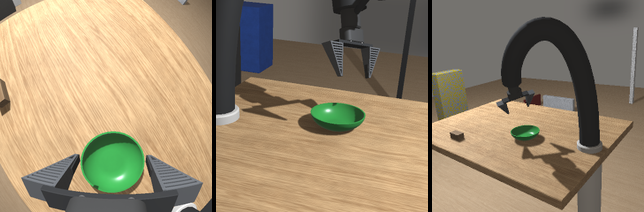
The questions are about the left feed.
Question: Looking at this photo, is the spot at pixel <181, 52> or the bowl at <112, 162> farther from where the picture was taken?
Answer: spot at pixel <181, 52>

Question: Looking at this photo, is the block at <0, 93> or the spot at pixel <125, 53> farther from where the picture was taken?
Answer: spot at pixel <125, 53>

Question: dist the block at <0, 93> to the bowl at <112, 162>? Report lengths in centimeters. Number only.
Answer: 28.5

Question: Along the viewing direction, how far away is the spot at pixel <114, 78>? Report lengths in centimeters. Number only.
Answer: 29.2

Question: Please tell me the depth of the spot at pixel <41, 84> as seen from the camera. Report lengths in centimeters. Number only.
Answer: 27.3

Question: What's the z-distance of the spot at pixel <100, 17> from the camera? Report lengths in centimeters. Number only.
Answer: 32.7

